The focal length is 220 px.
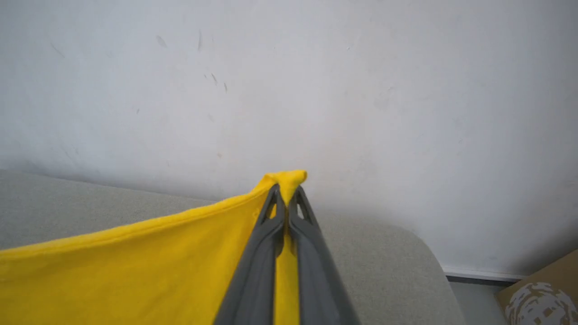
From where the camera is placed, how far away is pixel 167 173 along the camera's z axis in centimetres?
52.7

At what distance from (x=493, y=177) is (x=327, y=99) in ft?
1.25

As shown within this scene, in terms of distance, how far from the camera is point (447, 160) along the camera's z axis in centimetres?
42.3

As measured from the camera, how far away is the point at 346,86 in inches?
13.88

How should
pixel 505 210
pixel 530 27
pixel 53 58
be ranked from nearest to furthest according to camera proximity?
pixel 530 27 < pixel 53 58 < pixel 505 210

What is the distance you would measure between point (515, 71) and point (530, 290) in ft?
2.15

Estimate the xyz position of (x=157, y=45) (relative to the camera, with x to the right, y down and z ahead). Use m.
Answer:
(-0.202, -0.181, 0.340)

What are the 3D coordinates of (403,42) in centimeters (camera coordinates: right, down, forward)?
(16.2, -16.6, 30.6)

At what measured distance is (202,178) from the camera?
526 mm

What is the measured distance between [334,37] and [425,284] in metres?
0.40

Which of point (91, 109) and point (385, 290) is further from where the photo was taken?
point (91, 109)

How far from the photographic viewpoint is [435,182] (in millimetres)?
461

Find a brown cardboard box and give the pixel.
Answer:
(537, 298)

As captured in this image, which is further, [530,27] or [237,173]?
[237,173]

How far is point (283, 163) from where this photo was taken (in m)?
0.47

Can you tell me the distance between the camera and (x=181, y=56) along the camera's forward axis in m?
0.35

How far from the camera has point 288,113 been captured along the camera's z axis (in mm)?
392

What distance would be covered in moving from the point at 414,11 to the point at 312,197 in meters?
0.39
